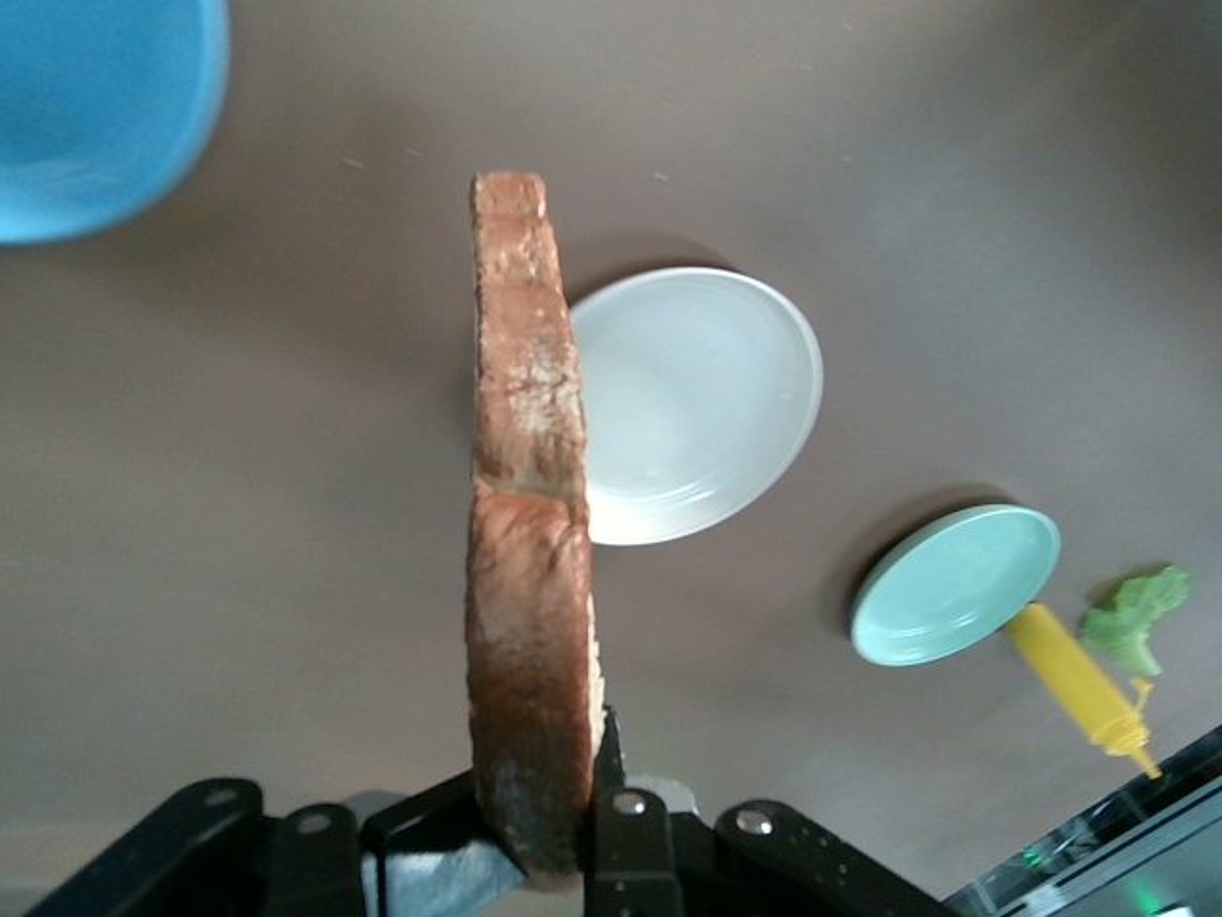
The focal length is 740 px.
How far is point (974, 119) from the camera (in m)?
0.402
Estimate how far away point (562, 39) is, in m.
0.326
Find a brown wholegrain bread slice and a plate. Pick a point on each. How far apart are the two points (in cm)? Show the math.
Brown wholegrain bread slice: pixel (531, 650), depth ≈ 9.8 cm
Plate: pixel (701, 363), depth ≈ 44.5 cm
Gap in the image plane ≈ 10.6 cm
Depth gap = 44.5 − 9.8 = 34.7 cm
Straight-line distance = √(gap in the image plane² + depth gap²) = √(10.6² + 34.7²) = 36.3 cm
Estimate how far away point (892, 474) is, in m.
0.568
